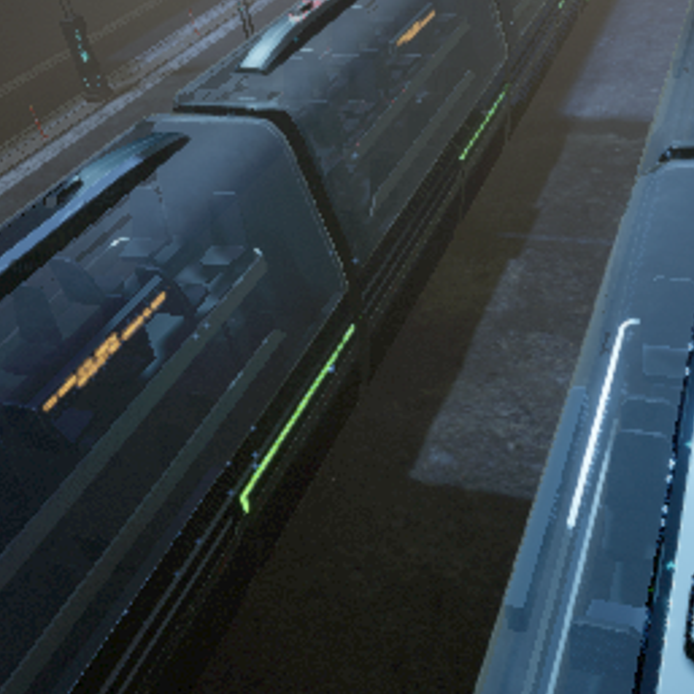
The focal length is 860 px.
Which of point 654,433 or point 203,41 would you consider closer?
point 654,433

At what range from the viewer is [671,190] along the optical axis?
8.20 m

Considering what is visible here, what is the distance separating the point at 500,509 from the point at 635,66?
54.1 ft

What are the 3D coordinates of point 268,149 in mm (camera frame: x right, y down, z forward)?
(-946, -2591, 11114)

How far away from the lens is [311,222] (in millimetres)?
11623

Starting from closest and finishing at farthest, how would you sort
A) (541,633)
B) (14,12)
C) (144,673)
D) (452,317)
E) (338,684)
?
1. (541,633)
2. (144,673)
3. (338,684)
4. (452,317)
5. (14,12)

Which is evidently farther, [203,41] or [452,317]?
[203,41]

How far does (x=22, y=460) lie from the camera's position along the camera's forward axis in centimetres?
941

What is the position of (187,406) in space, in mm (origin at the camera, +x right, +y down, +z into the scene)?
(-2061, 718, 12227)

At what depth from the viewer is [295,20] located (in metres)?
12.6

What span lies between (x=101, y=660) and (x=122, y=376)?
2.66 metres

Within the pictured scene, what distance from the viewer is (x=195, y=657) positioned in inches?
410

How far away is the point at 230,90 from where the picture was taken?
2485 centimetres

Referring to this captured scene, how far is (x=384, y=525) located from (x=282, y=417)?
2898 millimetres

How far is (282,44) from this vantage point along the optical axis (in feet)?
39.6

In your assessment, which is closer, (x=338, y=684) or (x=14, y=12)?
(x=338, y=684)

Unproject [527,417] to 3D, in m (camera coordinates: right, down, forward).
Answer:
(3.04, 1.08, 14.09)

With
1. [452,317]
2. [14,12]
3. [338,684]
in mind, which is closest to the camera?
[338,684]

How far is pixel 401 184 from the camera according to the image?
1551cm

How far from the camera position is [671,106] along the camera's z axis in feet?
70.3

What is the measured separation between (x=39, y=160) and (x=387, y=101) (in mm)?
12394

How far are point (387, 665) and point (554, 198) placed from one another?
37.6 feet

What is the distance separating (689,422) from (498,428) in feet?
29.8
